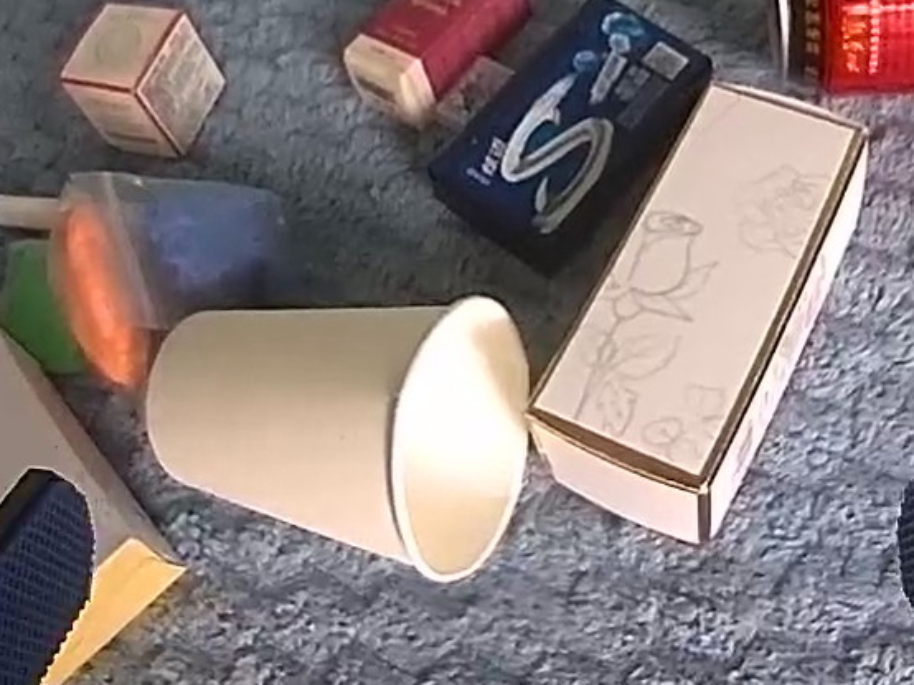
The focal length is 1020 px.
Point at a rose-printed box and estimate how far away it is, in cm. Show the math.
Pixel: (659, 395)
Edges: (613, 259), (800, 350)
Size in pixels = sqrt((800 - 613)^2 + (350 - 259)^2) = 208 px
Actual size ≈ 5.2 cm
Depth = focal length * actual size / size in pixels = 1020 * 5.2 / 208 = 25.5 cm
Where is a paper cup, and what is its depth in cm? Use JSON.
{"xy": [375, 433], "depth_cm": 22.2}
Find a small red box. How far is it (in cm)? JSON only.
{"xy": [466, 0], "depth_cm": 35.3}
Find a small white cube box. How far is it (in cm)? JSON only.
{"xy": [136, 75], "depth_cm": 34.3}
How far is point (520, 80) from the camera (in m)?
0.331
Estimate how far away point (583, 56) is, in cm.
33.2
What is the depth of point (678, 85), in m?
0.323
